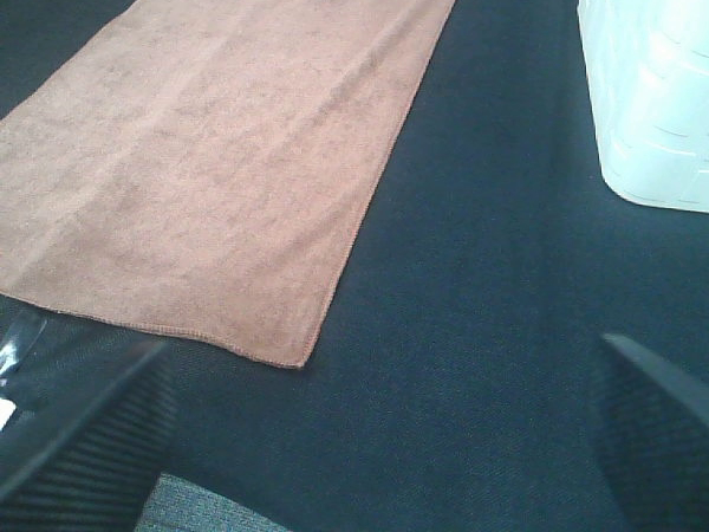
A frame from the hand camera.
- Determine whether the small white tag at (6,407) is within 40 centimetres of the end-effector fingertips. Yes or no?
- Yes.
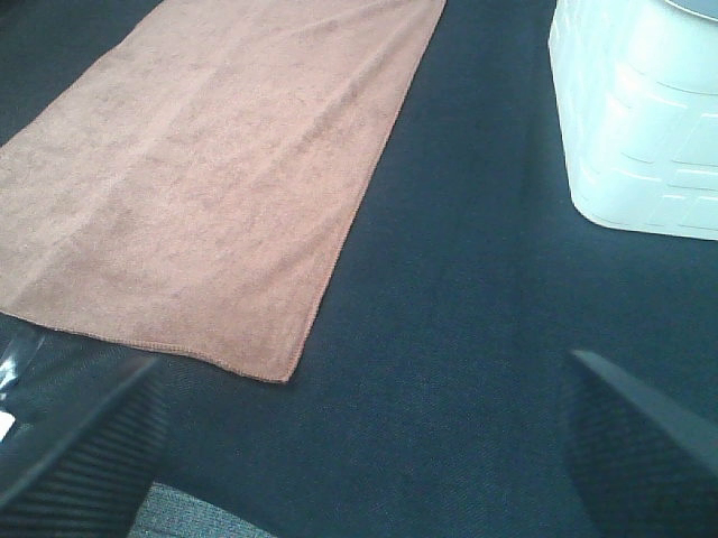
- Determine whether the small white tag at (6,419) is within 56 centimetres of the end-effector fingertips. Yes or no?
- Yes.
